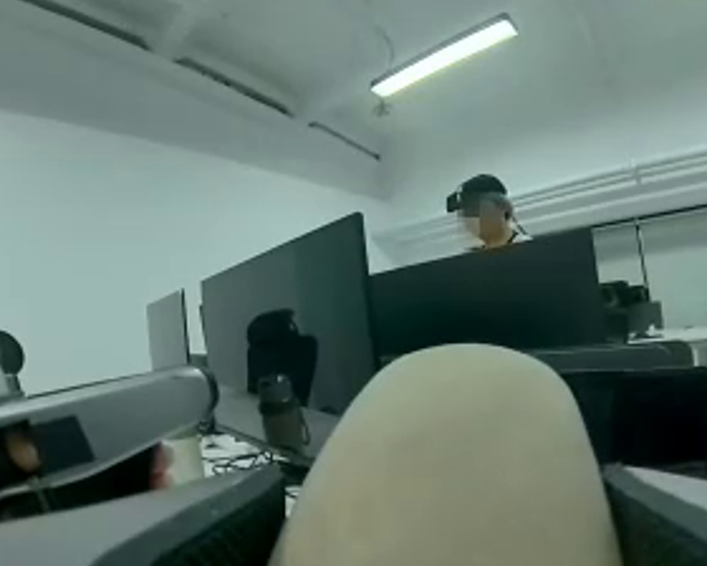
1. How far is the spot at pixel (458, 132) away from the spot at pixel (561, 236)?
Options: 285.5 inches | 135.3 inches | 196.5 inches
135.3 inches
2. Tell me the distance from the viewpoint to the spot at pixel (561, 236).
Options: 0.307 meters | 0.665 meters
0.665 meters
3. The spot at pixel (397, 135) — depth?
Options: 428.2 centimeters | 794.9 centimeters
428.2 centimeters
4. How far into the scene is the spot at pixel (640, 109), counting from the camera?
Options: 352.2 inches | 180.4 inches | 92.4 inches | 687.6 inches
92.4 inches
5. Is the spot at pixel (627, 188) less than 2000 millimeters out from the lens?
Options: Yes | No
No
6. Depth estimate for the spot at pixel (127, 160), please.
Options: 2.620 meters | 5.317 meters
2.620 meters
